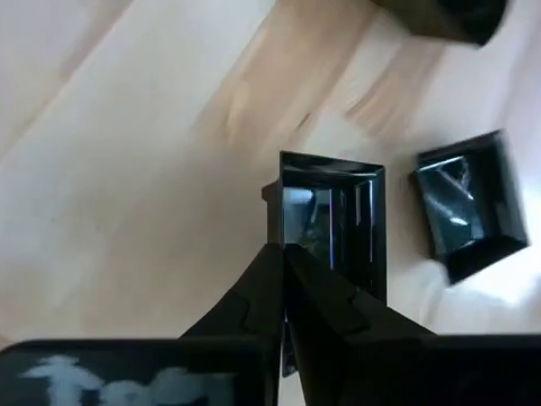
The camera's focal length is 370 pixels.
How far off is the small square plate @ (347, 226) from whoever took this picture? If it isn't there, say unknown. About 14.1 centimetres from the camera.
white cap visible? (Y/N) N
